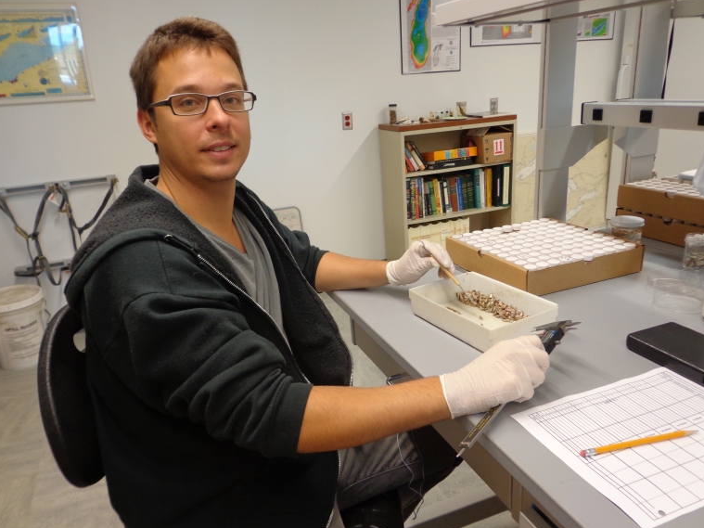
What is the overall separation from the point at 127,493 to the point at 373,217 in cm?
288

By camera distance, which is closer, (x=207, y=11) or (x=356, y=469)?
(x=356, y=469)

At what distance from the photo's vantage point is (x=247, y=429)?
746mm

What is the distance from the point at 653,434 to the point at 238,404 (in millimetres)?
601

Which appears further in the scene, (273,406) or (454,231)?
(454,231)

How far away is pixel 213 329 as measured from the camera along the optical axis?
75 cm

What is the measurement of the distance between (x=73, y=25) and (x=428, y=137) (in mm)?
2258

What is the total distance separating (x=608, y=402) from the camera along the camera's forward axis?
785 mm

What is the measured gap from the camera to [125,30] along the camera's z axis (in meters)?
2.75

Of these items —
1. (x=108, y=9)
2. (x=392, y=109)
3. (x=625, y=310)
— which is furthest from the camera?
(x=392, y=109)

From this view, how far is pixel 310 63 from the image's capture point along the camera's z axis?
3140mm

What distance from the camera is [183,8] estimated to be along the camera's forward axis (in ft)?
9.28

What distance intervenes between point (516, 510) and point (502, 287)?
0.46 metres

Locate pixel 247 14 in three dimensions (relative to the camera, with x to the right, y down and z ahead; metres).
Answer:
(-0.62, -1.47, 2.94)

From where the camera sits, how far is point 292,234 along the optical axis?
54.7 inches

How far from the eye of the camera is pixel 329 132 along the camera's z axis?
330 centimetres

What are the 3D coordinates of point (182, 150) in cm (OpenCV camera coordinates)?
(-34, -23, 101)

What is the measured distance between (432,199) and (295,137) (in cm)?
103

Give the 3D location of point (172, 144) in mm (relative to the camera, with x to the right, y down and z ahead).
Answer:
(-366, -243, 1007)

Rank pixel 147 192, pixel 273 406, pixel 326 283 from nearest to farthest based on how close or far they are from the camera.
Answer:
1. pixel 273 406
2. pixel 147 192
3. pixel 326 283

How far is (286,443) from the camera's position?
0.76 m

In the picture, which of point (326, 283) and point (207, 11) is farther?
point (207, 11)

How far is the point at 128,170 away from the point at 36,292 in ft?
2.80
